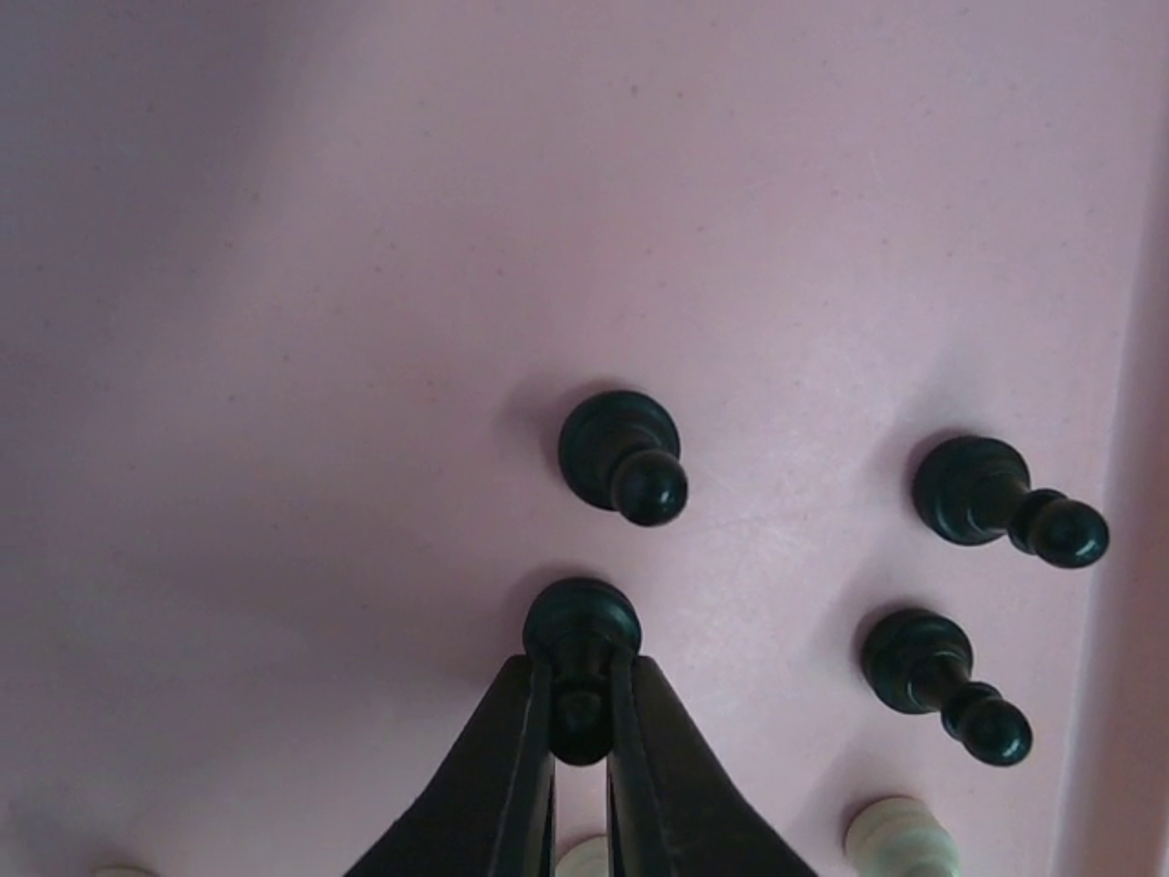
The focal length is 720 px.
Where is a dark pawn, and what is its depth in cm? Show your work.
Position in the image: (976, 497)
Edge pixels: (916, 478), (1103, 520)
Apparent size = √((1103 − 916)² + (520 − 478)²) = 192 px
Physical size ≈ 2.3 cm
Depth = focal length × physical size / apparent size = 720 × 2.3 / 192 = 8.6 cm
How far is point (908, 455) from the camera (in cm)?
10.0
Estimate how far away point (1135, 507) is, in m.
0.10
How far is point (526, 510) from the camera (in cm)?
9.5
